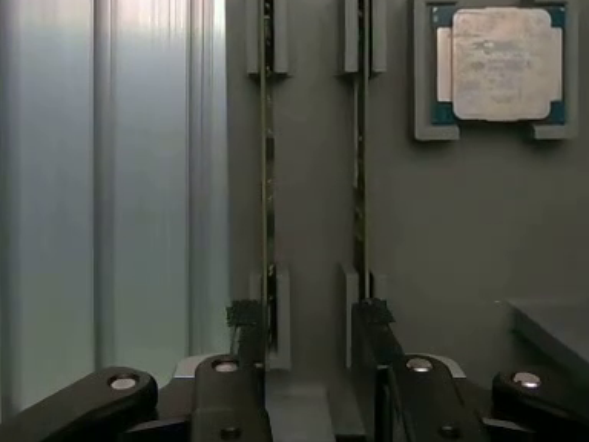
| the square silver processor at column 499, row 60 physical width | 4.8 centimeters |
